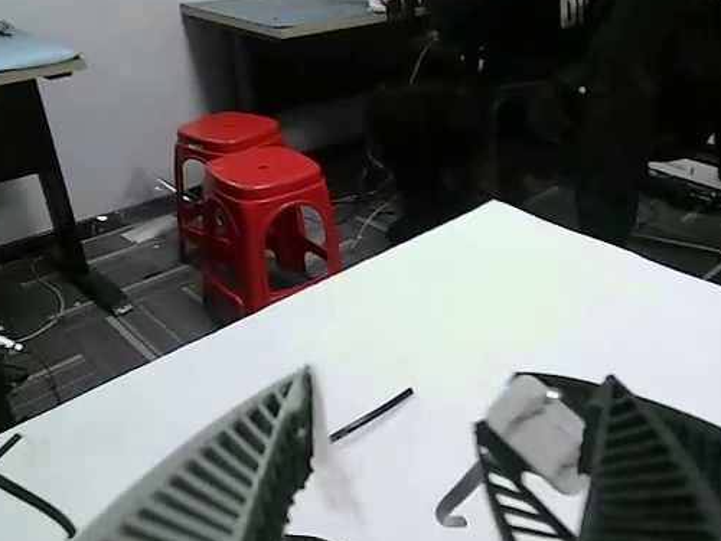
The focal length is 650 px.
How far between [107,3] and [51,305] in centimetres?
66.9

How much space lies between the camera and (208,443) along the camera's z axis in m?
0.098

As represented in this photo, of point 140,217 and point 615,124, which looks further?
point 140,217

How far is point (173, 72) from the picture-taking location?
5.224 ft

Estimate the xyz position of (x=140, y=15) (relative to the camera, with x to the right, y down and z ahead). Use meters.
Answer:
(-0.504, -0.585, 1.474)

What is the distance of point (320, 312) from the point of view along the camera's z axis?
475 millimetres

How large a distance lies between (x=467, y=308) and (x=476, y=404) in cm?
9.2

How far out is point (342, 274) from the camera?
0.514 metres

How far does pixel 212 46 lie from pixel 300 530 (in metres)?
1.505

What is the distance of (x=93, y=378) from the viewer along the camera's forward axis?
114.1 cm

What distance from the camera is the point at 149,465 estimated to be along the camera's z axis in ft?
1.204

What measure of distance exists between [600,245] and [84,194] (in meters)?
1.345

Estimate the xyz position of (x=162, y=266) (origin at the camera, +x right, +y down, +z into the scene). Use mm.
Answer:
(-439, -10, 1434)

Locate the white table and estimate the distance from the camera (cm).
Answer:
[495, 274], 52.1 cm

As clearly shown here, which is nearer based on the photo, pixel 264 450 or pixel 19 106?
pixel 264 450

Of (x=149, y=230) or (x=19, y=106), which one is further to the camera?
(x=149, y=230)

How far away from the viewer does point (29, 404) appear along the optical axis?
3.626 feet

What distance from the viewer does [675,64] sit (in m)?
1.131
